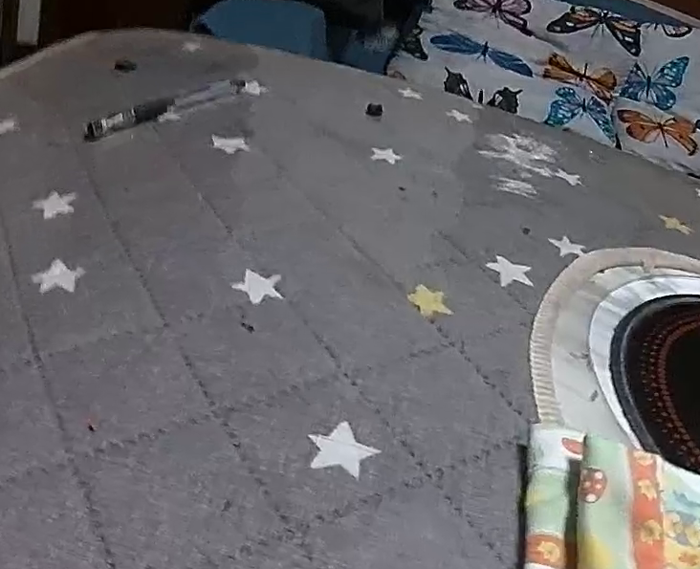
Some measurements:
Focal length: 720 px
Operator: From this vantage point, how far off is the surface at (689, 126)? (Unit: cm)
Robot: 173.6 cm
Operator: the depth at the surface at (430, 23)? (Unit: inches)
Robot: 71.7 in
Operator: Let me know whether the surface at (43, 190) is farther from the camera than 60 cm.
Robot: no
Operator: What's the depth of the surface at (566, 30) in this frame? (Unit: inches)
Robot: 69.9 in
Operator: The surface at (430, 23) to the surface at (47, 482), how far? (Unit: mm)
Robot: 1810 mm
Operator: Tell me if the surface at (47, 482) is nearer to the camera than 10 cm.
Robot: no
